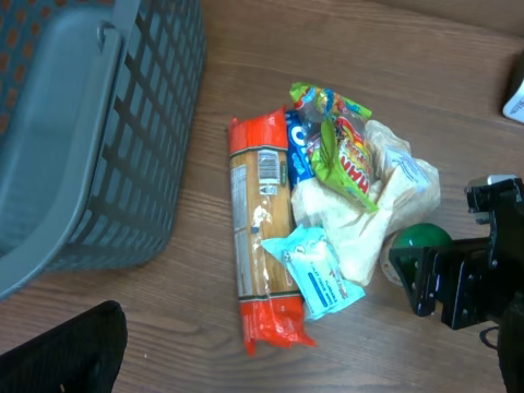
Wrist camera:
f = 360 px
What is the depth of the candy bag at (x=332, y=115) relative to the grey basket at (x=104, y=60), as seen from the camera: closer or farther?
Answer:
farther
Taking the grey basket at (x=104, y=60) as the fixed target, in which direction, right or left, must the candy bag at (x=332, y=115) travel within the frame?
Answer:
left
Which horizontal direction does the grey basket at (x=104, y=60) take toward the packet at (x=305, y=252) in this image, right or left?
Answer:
right
